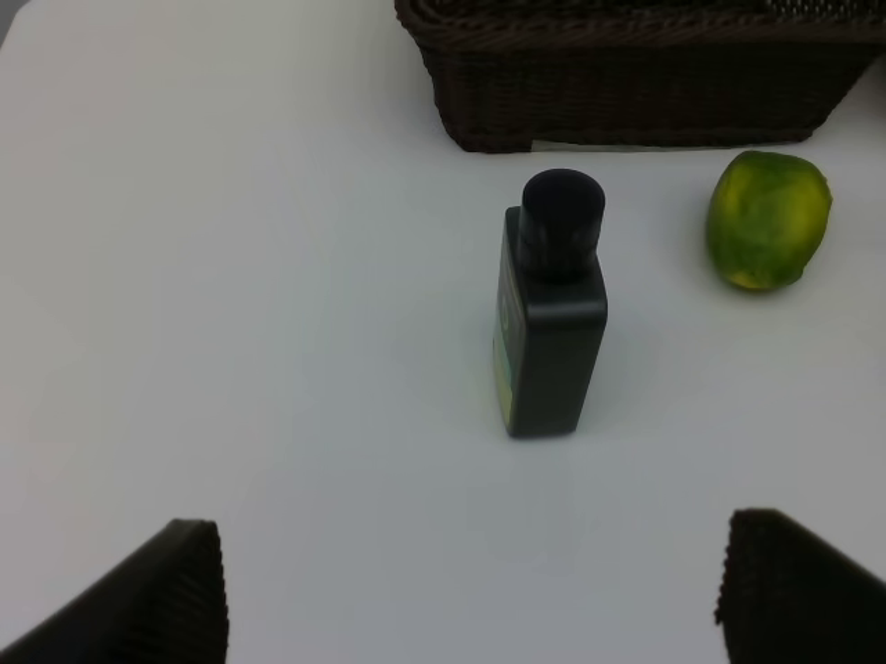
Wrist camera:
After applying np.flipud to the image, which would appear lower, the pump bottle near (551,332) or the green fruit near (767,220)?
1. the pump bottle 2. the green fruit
2
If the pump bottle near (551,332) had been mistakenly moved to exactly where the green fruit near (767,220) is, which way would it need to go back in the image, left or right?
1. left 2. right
1
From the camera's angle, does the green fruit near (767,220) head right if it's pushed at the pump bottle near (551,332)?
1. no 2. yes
1
